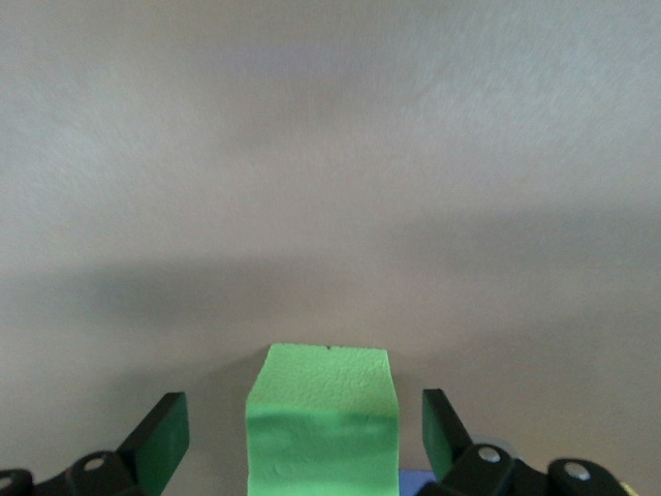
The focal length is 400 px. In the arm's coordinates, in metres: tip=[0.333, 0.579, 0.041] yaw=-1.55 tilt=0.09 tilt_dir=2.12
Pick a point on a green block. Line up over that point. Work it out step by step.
Green block: pixel (322, 410)
Going straight down, the gripper lands at: (306, 395)
Offset right in the picture ~ 0.008 m
Offset up in the picture ~ 0.001 m
Picture right, in the arm's axes = (cos(yaw), sin(yaw)) = (cos(-1.55), sin(-1.55)) = (0.021, -1.000)
Picture up, in the arm's axes = (-sin(yaw), cos(yaw)) = (1.000, 0.021)
Move = offset right * picture right + offset up * picture up = 0.008 * (0.021, -1.000) + 0.001 * (1.000, 0.021) = (0.001, -0.008) m
Target = tip + move = (0.333, 0.579) + (0.001, -0.008) = (0.334, 0.571) m
Length of the move = sqrt(0.001**2 + (-0.008)**2) = 0.008 m
Already lined up (within 0.02 m)? 0.008 < 0.02, so yes
